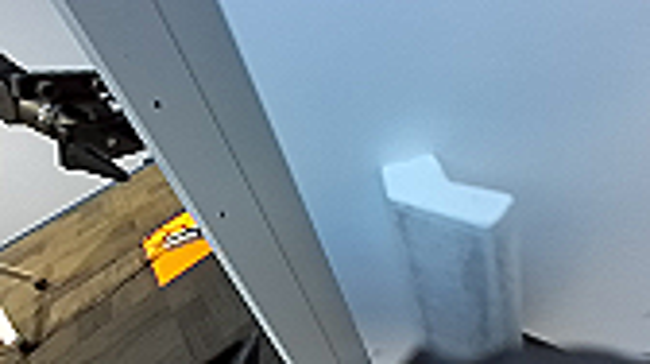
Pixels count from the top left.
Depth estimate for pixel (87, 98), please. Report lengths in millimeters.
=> about 391 mm
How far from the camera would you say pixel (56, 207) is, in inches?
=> about 79.4 in
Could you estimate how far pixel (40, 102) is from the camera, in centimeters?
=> about 36.9 cm
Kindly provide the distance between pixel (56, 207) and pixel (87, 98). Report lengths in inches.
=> about 82.5 in
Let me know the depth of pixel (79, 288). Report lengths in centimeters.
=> about 203.6 cm
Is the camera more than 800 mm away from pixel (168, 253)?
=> yes
